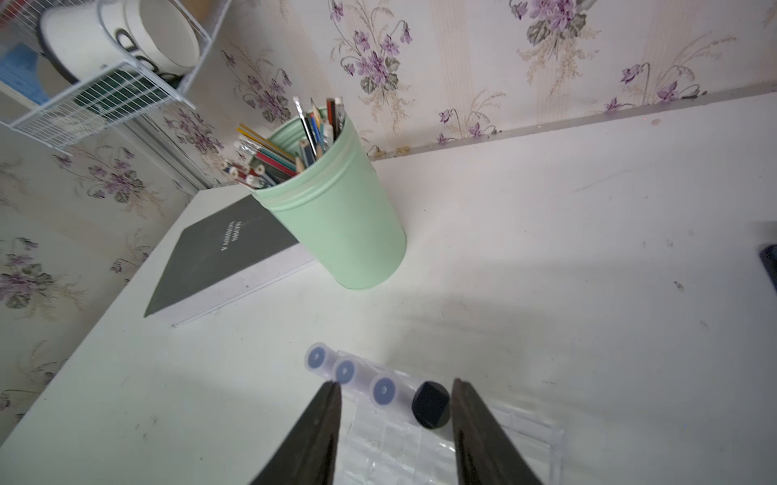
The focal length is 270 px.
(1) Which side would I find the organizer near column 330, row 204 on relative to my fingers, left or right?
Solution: Left.
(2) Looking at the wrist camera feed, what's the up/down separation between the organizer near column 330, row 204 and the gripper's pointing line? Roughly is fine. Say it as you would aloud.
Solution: Up: one centimetre.
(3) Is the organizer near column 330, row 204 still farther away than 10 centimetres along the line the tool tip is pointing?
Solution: Yes.
